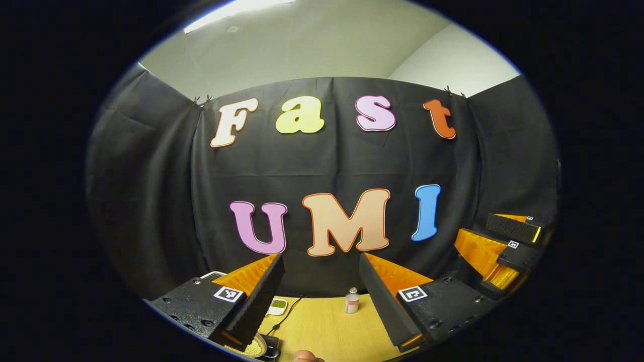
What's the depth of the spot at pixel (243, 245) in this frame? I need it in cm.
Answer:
66.5
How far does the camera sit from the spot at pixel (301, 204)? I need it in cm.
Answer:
62.3
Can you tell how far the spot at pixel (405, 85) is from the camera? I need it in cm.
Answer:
62.2
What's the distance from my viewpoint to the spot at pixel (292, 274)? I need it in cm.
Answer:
63.1
